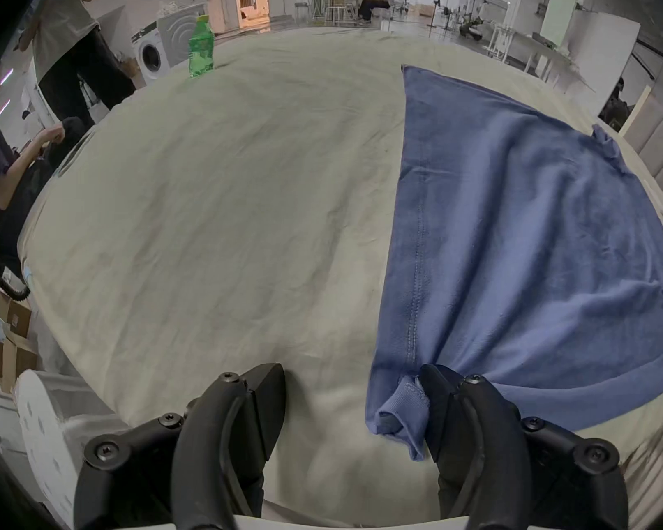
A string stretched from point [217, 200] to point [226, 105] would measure 180 mm.
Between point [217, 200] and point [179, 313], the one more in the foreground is point [179, 313].
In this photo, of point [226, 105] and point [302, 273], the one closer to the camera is point [302, 273].
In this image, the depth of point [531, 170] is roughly 179 mm.
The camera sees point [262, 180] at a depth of 160 mm.
